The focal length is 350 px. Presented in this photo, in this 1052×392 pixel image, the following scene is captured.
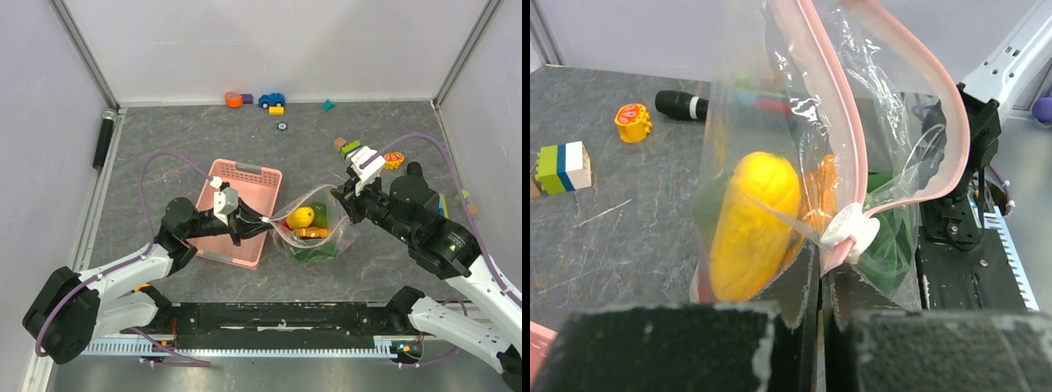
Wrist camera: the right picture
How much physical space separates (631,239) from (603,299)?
7.8cm

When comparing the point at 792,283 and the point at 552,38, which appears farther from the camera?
the point at 552,38

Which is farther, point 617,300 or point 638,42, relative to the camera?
point 638,42

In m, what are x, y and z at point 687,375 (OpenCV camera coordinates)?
(-0.009, 0.015, 0.031)

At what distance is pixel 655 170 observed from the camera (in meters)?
0.524

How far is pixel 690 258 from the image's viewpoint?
0.414 m

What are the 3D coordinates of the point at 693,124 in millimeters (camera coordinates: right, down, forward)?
(-163, -122, 615)

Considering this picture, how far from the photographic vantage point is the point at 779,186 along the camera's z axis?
0.651 ft

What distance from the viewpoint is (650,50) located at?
0.746 meters

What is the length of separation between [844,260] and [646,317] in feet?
0.254

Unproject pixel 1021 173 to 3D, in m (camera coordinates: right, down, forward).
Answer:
(0.377, -0.037, 0.539)

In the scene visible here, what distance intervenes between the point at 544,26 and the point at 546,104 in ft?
0.713

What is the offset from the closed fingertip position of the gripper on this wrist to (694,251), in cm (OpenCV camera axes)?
(-12.3, 4.5, 27.2)

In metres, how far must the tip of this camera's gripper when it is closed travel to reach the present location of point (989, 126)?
0.329

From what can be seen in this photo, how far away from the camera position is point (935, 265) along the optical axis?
1.337 ft

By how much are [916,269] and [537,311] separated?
39.5cm

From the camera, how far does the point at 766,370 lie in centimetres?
3.2

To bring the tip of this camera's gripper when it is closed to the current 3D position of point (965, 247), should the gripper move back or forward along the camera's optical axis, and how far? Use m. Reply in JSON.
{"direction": "forward", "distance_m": 0.269}

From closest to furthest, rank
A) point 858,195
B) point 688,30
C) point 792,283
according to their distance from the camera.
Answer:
point 792,283 < point 858,195 < point 688,30

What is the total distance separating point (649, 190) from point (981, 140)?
1.392 ft

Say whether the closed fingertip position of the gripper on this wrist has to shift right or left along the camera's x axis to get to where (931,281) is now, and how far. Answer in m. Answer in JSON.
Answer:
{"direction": "right", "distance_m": 0.149}

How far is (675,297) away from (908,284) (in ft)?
0.828

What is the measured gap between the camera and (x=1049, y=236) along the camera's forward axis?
0.441 m

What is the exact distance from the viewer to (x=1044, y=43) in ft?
1.207

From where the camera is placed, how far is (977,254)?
1.366 feet

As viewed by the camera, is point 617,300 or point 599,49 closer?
point 617,300

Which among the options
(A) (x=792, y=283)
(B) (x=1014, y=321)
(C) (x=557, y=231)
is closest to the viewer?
(B) (x=1014, y=321)
